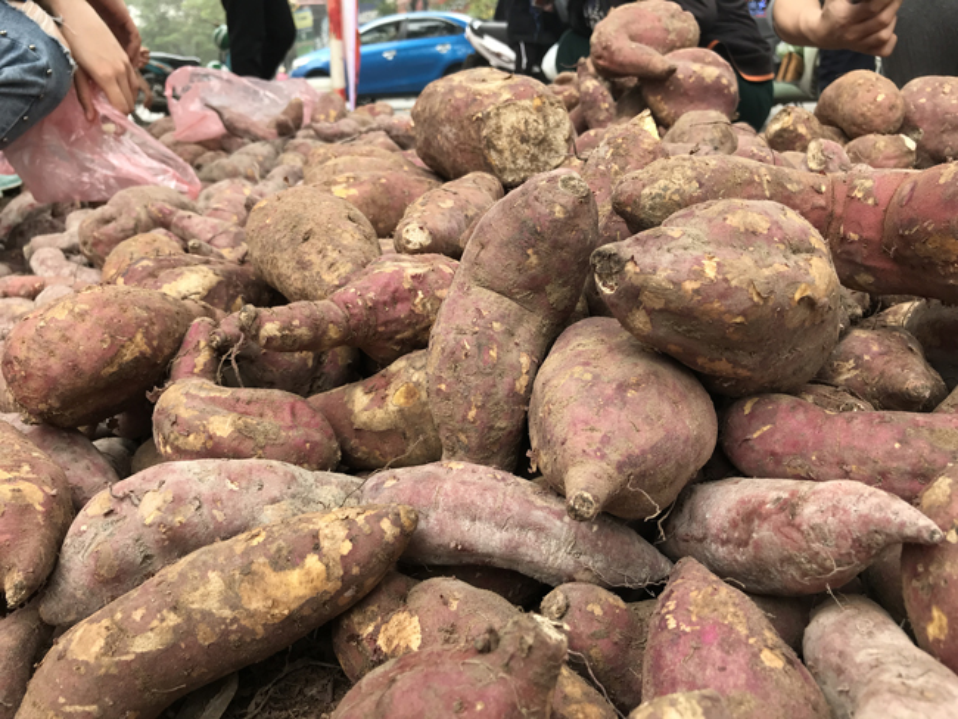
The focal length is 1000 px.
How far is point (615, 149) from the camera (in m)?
1.165
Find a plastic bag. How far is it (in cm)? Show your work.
Position in the image: (232, 96)
Edge pixels: (167, 103), (319, 95)
Span in pixels = √((319 - 167)² + (103 - 95)²) = 152 px
Real span ≈ 30.0 cm
Distance from the camera = focal length · real span / span in pixels = 1000 · 30.0 / 152 = 197.4 cm
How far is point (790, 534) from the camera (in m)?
0.912
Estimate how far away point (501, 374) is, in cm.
101.5
